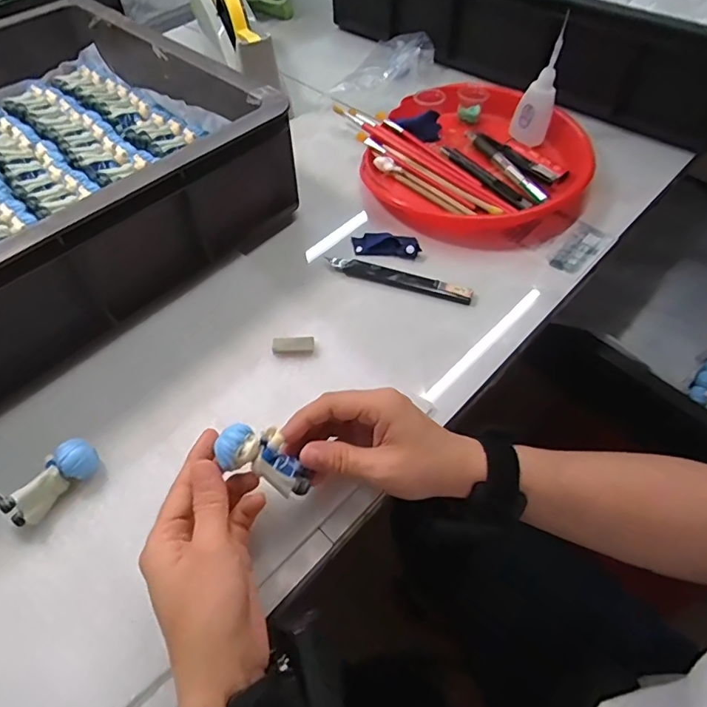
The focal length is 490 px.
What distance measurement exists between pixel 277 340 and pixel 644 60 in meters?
0.509

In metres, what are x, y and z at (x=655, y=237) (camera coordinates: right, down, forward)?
(0.406, -0.158, 0.664)

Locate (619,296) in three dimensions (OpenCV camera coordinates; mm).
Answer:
(336, -74, 630)

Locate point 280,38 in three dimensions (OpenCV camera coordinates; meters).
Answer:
(-0.114, -0.488, 0.729)

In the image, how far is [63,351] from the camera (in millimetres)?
414

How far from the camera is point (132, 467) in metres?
0.361

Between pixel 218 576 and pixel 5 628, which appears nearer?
pixel 218 576

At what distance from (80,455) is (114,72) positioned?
508 mm

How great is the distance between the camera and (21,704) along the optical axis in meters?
0.291

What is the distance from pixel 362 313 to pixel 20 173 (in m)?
0.378

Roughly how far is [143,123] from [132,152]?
6.4 cm

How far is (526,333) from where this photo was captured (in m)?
0.427

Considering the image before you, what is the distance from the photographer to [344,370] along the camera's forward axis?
1.341ft

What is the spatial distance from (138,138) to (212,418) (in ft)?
1.070

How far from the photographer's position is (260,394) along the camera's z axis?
0.396 m

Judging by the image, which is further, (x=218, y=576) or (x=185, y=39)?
(x=185, y=39)

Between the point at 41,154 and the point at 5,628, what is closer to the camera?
the point at 5,628

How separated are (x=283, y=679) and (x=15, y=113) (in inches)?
24.93

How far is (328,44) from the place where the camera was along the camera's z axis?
74.8 cm

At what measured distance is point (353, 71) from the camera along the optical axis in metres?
0.694

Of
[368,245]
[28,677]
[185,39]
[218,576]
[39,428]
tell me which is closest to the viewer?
[218,576]

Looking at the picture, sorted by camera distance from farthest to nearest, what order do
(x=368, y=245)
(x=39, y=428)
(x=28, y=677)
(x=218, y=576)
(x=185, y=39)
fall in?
1. (x=185, y=39)
2. (x=368, y=245)
3. (x=39, y=428)
4. (x=28, y=677)
5. (x=218, y=576)

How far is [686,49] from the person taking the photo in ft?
1.590
